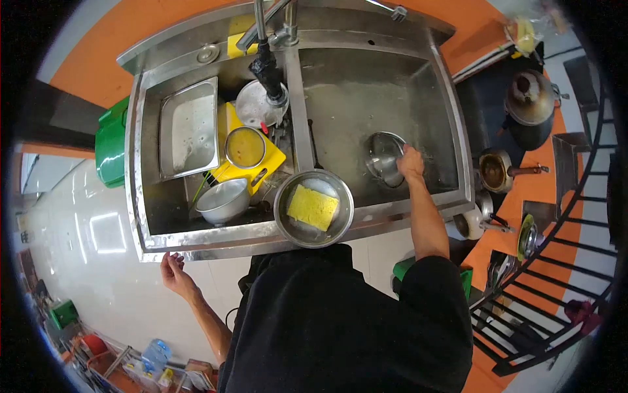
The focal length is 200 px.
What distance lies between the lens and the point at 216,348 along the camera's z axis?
12.65 inches

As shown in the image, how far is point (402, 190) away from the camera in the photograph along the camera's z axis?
65.5 centimetres

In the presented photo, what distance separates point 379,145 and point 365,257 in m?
0.976

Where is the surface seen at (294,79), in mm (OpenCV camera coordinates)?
(-67, -335, 489)

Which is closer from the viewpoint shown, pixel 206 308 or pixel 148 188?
pixel 206 308

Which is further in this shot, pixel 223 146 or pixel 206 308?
pixel 223 146

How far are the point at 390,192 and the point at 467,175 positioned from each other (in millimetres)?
313

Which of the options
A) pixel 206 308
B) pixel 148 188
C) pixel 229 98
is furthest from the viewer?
pixel 229 98

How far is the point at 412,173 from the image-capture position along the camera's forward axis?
18.68 inches

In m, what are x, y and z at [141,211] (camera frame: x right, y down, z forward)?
(-0.551, 0.039, 0.447)

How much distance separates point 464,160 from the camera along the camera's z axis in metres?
0.576

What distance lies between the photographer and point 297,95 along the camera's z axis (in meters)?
0.496

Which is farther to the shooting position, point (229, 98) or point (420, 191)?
point (229, 98)

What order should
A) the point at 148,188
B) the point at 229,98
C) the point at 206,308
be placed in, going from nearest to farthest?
the point at 206,308
the point at 148,188
the point at 229,98

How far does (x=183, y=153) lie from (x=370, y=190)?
27.61 inches

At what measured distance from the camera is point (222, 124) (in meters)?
0.678

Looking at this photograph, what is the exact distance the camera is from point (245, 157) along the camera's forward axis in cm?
68.7

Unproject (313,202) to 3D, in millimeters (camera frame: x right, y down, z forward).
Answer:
(-11, 9, 489)

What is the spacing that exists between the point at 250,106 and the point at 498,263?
1476 mm

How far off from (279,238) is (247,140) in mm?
383

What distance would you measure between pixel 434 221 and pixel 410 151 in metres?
0.231

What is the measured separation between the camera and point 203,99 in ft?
2.012

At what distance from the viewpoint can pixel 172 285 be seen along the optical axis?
35.6 cm
